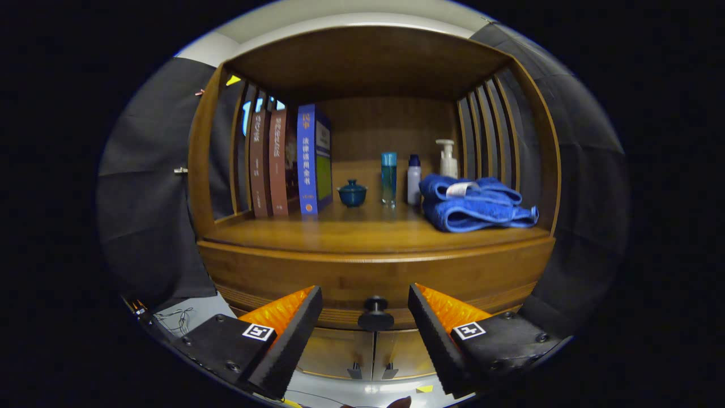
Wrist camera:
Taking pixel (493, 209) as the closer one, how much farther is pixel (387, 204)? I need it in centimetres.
around 22.2 cm
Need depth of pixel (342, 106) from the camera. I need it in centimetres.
around 47.4 cm
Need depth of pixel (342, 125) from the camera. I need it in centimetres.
around 48.6 cm
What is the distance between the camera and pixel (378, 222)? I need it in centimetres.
around 29.6 cm
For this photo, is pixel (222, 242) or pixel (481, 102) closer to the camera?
pixel (222, 242)
